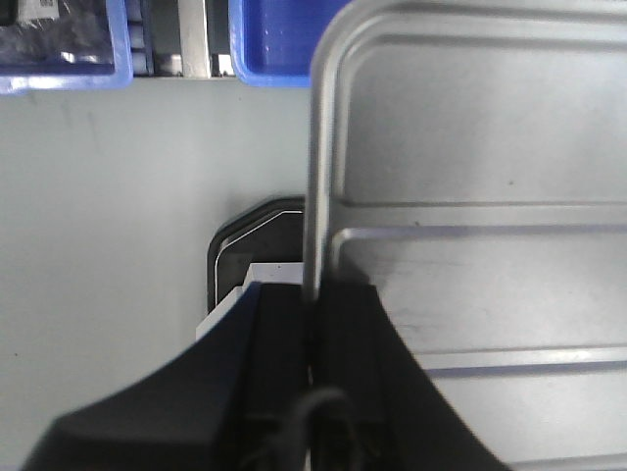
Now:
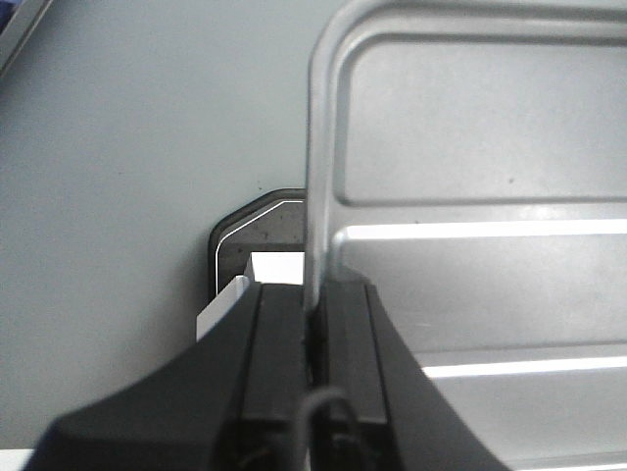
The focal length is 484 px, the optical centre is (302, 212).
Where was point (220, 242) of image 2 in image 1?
[220, 252]
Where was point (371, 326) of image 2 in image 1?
on the gripper
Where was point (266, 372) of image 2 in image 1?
on the gripper
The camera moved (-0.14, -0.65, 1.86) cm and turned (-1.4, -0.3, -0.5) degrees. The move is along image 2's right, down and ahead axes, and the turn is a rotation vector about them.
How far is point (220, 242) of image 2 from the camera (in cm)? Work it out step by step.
In image 1: (220, 252)
Lens distortion: small
Without the rotation = (220, 252) rotated by (1.4, 0.3, 0.5) degrees = (222, 239)
Parallax in y = 239 - 242 = -3 px, too small to triangulate
Estimated depth ≈ 83.1 cm
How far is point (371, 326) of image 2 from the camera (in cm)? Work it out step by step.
In image 1: it moves with the camera, so can't triangulate
Estimated depth ≈ 9.7 cm
